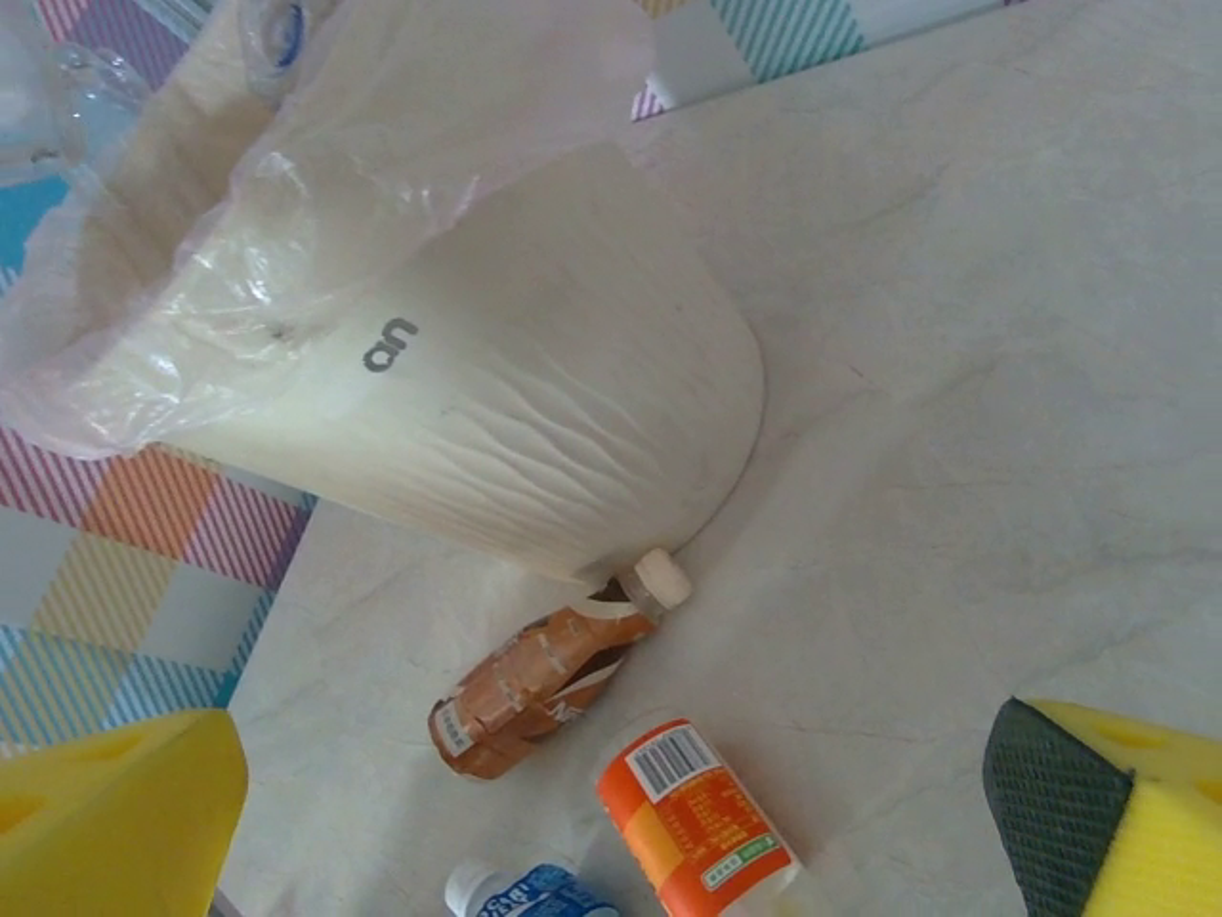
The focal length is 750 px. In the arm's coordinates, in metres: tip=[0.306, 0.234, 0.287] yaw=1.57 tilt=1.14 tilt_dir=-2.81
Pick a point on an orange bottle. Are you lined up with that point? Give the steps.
Orange bottle: pixel (697, 812)
Where the gripper would land if it went straight down: (1035, 871)
Error right in the picture ≈ -0.113 m
Error up in the picture ≈ 0.024 m
Picture right, in the arm's axes = (cos(yaw), sin(yaw)) = (cos(1.57), sin(1.57)) = (0.001, 1.000)
Picture up, in the arm's axes = (-sin(yaw), cos(yaw)) = (-1.000, 0.001)
Move = error right × picture right + error up × picture up = -0.113 × (0.001, 1.000) + 0.024 × (-1.000, 0.001) = (-0.024, -0.113) m
New position = tip + move = (0.306, 0.234) + (-0.024, -0.113) = (0.282, 0.121) m
Distance to move = √((-0.024)² + (-0.113)²) = 0.116 m
Lined up (within 0.02 m)? 0.116 ≥ 0.02, so no
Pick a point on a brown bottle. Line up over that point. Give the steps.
Brown bottle: pixel (545, 679)
Where the gripper would land if it went straight down: (1035, 871)
Error right in the picture ≈ -0.203 m
Error up in the picture ≈ 0.097 m
Picture right, in the arm's axes = (cos(yaw), sin(yaw)) = (cos(1.57), sin(1.57)) = (0.001, 1.000)
Picture up, in the arm's axes = (-sin(yaw), cos(yaw)) = (-1.000, 0.001)
Move = error right × picture right + error up × picture up = -0.203 × (0.001, 1.000) + 0.097 × (-1.000, 0.001) = (-0.097, -0.203) m
New position = tip + move = (0.306, 0.234) + (-0.097, -0.203) = (0.209, 0.031) m
Distance to move = √((-0.097)² + (-0.203)²) = 0.225 m
Lined up before moving (within 0.02 m)? 0.225 ≥ 0.02, so no
